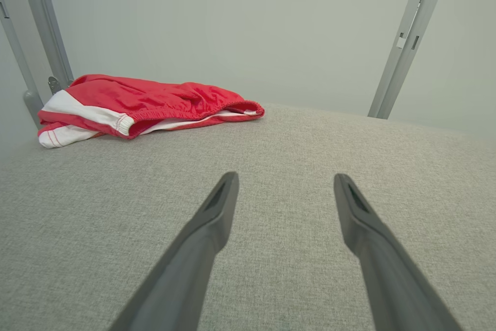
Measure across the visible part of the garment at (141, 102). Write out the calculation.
Actual span ≈ 26.7 cm
Opposite edges: (38, 114), (234, 92)
Span in pixels = sqrt((234 - 38)^2 + (114 - 92)^2) = 197 px
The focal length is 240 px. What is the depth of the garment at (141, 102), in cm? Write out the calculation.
Distance = focal length * actual span / span in pixels = 240 * 26.7 / 197 = 32.5 cm
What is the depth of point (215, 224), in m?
0.080
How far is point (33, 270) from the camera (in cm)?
16.0
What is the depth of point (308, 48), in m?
0.669
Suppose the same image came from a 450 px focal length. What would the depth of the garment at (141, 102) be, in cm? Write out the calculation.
Distance = focal length * actual span / span in pixels = 450 * 26.7 / 197 = 61.0 cm
